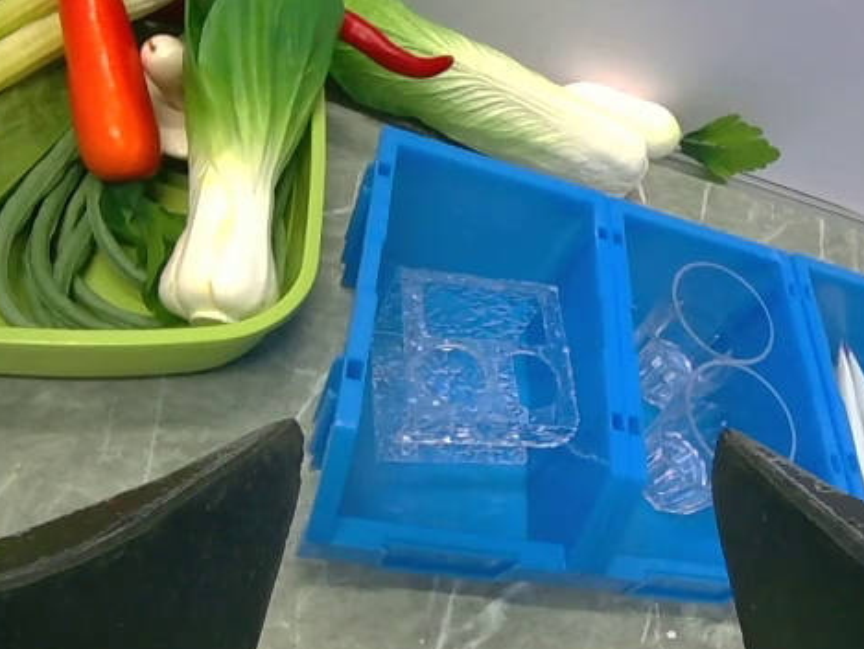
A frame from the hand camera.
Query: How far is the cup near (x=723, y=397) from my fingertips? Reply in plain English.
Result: From the end effector fingertips to the cup near (x=723, y=397) it is 43.2 centimeters.
